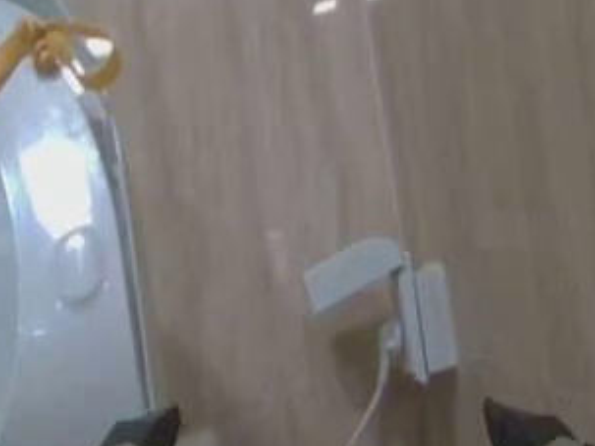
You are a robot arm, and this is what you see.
Is the spot at pixel (x=110, y=317) farther from the camera than the spot at pixel (x=268, y=144)?
No.
At what distance from the camera does the spot at pixel (x=12, y=144) appear? Roughly is fine. Reply in plain English.
The distance between the lens and the spot at pixel (x=12, y=144) is 0.50 m.
how much further is the spot at pixel (x=301, y=376) than the spot at pixel (x=456, y=230) from the cam
Roughly is fine. Reply in plain English.
Taking the spot at pixel (x=456, y=230) as the reference, the spot at pixel (x=301, y=376) is farther away by 0.21 m.
Can you tell how far the spot at pixel (x=448, y=128) is from the camera? Roughly is fine. Reply in plain English.
By my estimate, the spot at pixel (x=448, y=128) is 0.59 m from the camera.
So how far is the spot at pixel (x=110, y=317) from the spot at pixel (x=12, y=144)? Roughly is fine. Reply in plain English.
A straight line from the spot at pixel (x=110, y=317) to the spot at pixel (x=12, y=144) would be 0.15 m long.
